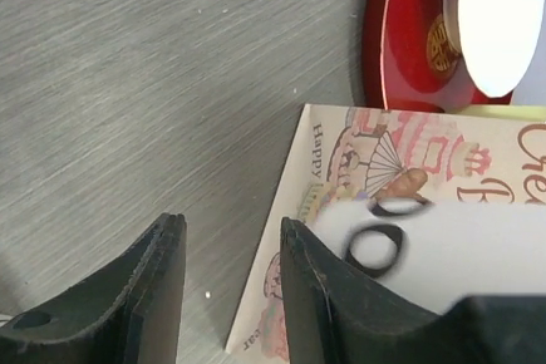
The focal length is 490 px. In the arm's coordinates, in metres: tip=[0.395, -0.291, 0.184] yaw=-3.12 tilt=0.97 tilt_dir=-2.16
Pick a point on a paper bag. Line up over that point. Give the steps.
Paper bag: pixel (350, 152)
Spot straight below the gripper: (42, 166)
Offset right in the image ≈ 0.201 m
Offset up in the image ≈ -0.001 m
Image right, in the arm's axes = (cos(yaw), sin(yaw)) = (cos(-3.12), sin(-3.12)) = (-1.000, -0.022)
Image up, in the arm's axes = (-sin(yaw), cos(yaw)) = (0.022, -1.000)
Move = offset right × image right + offset up × image up = 0.201 × (-1.000, -0.022) + (-0.001) × (0.022, -1.000) = (-0.201, -0.003) m
Goal = tip + move = (0.395, -0.291) + (-0.201, -0.003) = (0.194, -0.294) m
Length of the move = √((-0.201)² + (-0.003)²) = 0.201 m
Already lined up (within 0.02 m)? 0.201 ≥ 0.02, so no
